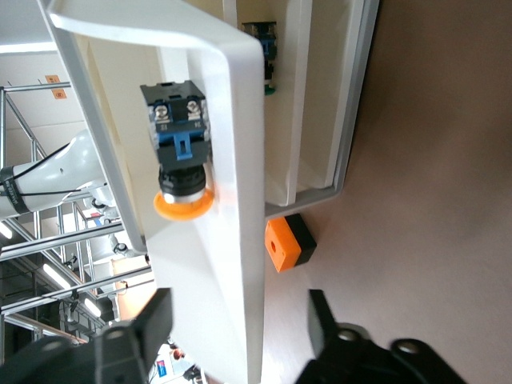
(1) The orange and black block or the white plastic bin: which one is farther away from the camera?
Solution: Looks like the orange and black block.
